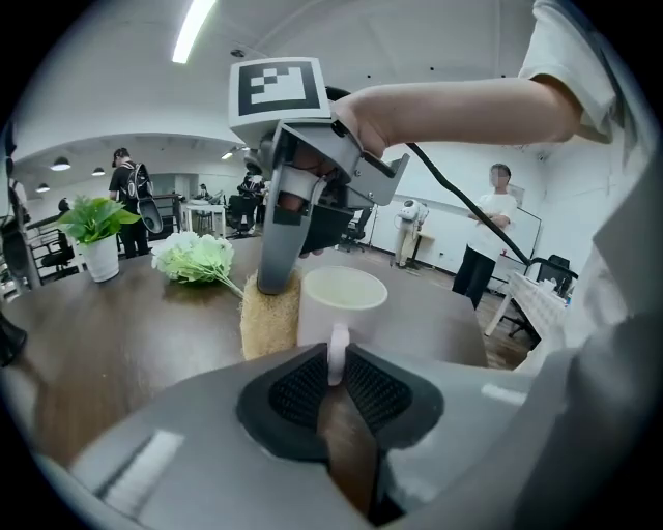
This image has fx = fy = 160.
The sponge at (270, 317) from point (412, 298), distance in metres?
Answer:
0.30
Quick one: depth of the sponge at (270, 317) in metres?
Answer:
0.13
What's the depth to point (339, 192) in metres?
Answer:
0.13
